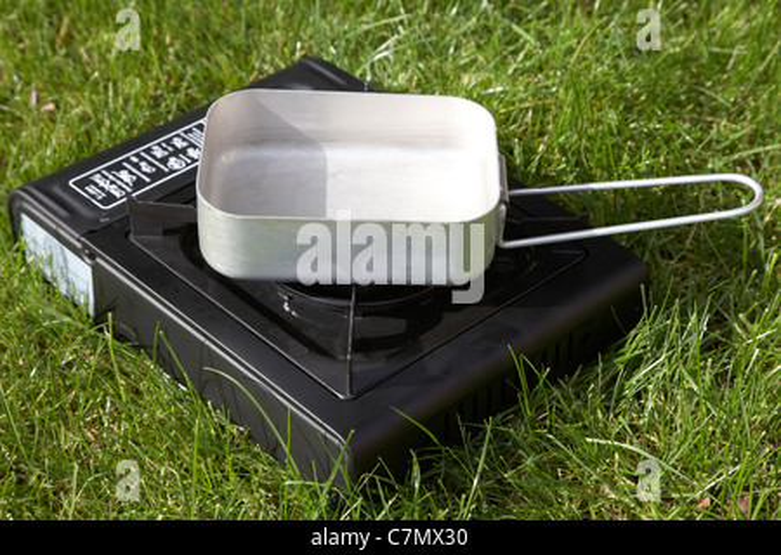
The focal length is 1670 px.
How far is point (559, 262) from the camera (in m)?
1.03
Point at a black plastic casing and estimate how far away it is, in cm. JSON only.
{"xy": [269, 372], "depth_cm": 95.2}
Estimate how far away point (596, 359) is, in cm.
106.0
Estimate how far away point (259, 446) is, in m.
1.00
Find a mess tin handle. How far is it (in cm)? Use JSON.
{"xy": [636, 226], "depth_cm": 97.6}
